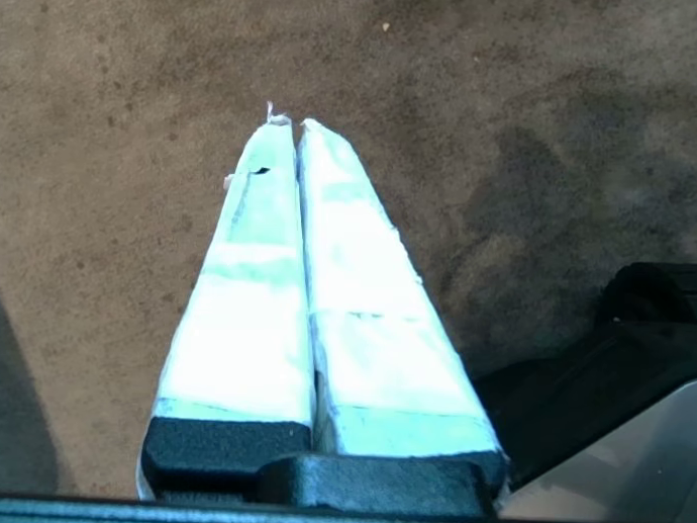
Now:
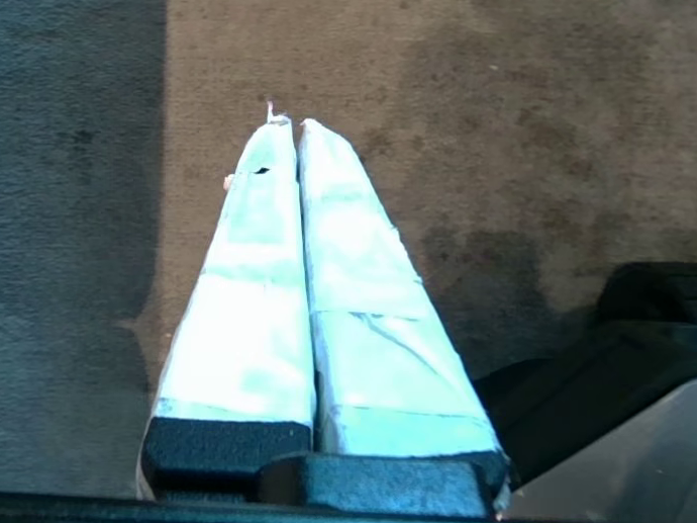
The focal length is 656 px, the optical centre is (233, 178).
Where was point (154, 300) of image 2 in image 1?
[64, 474]
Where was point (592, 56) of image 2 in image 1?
[363, 115]
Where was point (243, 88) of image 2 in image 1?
[62, 262]
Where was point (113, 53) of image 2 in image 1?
out of view
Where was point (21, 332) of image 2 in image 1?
out of view
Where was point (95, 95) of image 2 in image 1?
out of view
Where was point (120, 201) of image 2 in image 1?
out of view
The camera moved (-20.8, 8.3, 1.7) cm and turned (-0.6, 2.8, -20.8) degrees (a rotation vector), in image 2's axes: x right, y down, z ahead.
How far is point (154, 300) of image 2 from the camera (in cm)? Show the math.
Match in image 1: (64, 474)
Lens distortion: small
Corrected for the turn = (64, 474) rotated by (0.6, -2.8, 20.8) degrees = (-64, 385)
Disparity in x = -64 - 154 = -218 px
Pixels from centre = -64 - 233 = -297 px
Depth = (focal length * move right - pixels from centre * move ahead) / disparity = (656 * (-20.8) - (-297) * 1.7) / (-218) = (-13644.8 - (-504.9)) / (-218) = -13139.9 / (-218) = 60.3 cm
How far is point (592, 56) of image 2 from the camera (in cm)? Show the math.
Match in image 1: (363, 115)
Lens distortion: small
Corrected for the turn = (363, 115) rotated by (0.6, -2.8, 20.8) degrees = (346, 153)
Disparity in x = 346 - 592 = -246 px
Pixels from centre = 346 - 233 = 113 px
Depth = (focal length * move right - pixels from centre * move ahead) / disparity = (656 * (-20.8) - 113 * 1.7) / (-246) = (-13644.8 - 192.1) / (-246) = -13836.9 / (-246) = 56.2 cm
